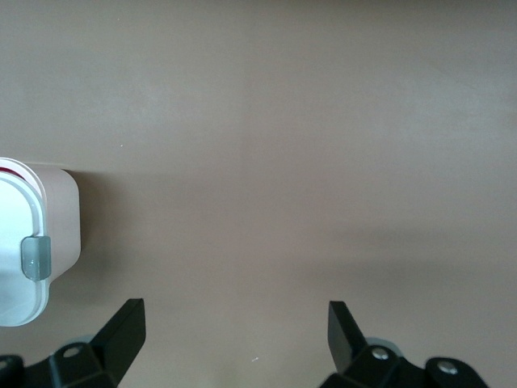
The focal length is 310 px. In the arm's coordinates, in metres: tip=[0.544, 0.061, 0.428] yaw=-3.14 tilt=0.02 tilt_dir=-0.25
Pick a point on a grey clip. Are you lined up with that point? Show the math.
Grey clip: pixel (32, 257)
Where the gripper would land: (257, 201)
Offset right in the image ≈ -0.316 m
Offset up in the image ≈ -0.054 m
Image right, in the arm's axes = (cos(yaw), sin(yaw)) = (cos(-3.14), sin(-3.14)) = (-1.000, -0.002)
Image up, in the arm's axes = (-sin(yaw), cos(yaw)) = (0.002, -1.000)
Move = offset right × image right + offset up × image up = -0.316 × (-1.000, -0.002) + (-0.054) × (0.002, -1.000) = (0.316, 0.055) m
Goal = tip + move = (0.544, 0.061) + (0.316, 0.055) = (0.860, 0.116) m
Length of the move = √(0.316² + 0.055²) = 0.321 m
Lined up (within 0.02 m)? 0.321 ≥ 0.02, so no
